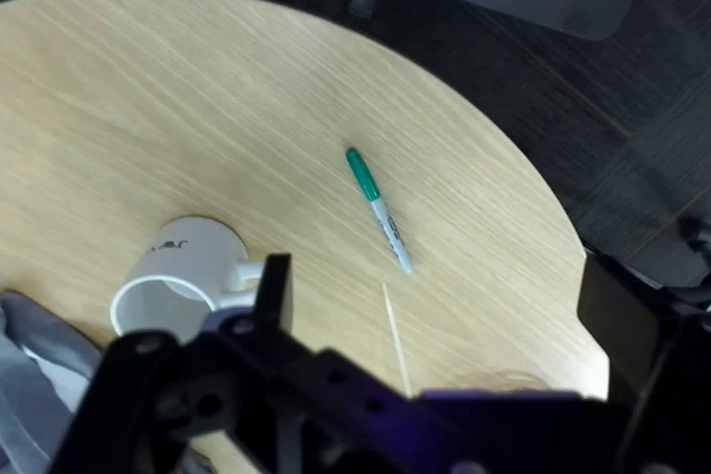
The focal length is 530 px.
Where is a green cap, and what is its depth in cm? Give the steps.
Pixel: (360, 170)
Edges: (349, 149), (375, 199)
Apparent size = √((375 − 349)² + (199 − 149)²) = 56 px
Real size ≈ 5.2 cm
Distance = focal length × real size / apparent size = 530 × 5.2 / 56 = 49.2 cm
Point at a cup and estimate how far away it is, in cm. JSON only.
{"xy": [189, 276], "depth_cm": 42.1}
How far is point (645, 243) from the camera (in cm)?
136.6
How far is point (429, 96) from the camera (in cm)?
45.8
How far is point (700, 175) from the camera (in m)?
1.279
